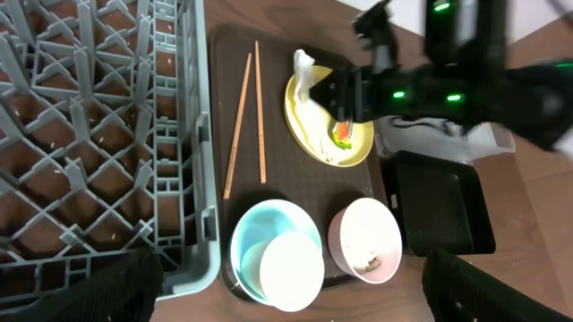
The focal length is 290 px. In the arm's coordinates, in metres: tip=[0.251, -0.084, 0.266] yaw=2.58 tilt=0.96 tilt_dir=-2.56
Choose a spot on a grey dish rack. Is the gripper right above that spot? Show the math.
Grey dish rack: at (108, 168)
Going straight down, the gripper lands at: (159, 272)
Offset right in the image ~ -0.070 m
Offset up in the image ~ 0.105 m
Image right, in the arm's axes = (cos(yaw), sin(yaw)) = (cos(2.58), sin(2.58)) = (-0.846, 0.533)
Image up, in the arm's axes = (-sin(yaw), cos(yaw)) = (-0.533, -0.846)
Move = offset right * image right + offset up * image up = -0.070 * (-0.846, 0.533) + 0.105 * (-0.533, -0.846) = (0.003, -0.126) m
Goal = tip + move = (0.251, -0.084) + (0.003, -0.126) = (0.254, -0.210) m
Distance to move = sqrt(0.003**2 + (-0.126)**2) = 0.126 m
Lined up (within 0.02 m)? 0.126 >= 0.02, so no
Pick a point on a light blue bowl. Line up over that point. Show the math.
Light blue bowl: at (275, 216)
Going straight down, the gripper lands at: (159, 272)
Offset right in the image ~ 0.124 m
Offset up in the image ~ 0.071 m
Image right, in the arm's axes = (cos(yaw), sin(yaw)) = (cos(2.58), sin(2.58)) = (-0.846, 0.533)
Image up, in the arm's axes = (-sin(yaw), cos(yaw)) = (-0.533, -0.846)
Move = offset right * image right + offset up * image up = 0.124 * (-0.846, 0.533) + 0.071 * (-0.533, -0.846) = (-0.143, 0.006) m
Goal = tip + move = (0.251, -0.084) + (-0.143, 0.006) = (0.108, -0.078) m
Distance to move = sqrt((-0.143)**2 + 0.006**2) = 0.143 m
Lined up already (within 0.02 m)? 0.143 >= 0.02, so no
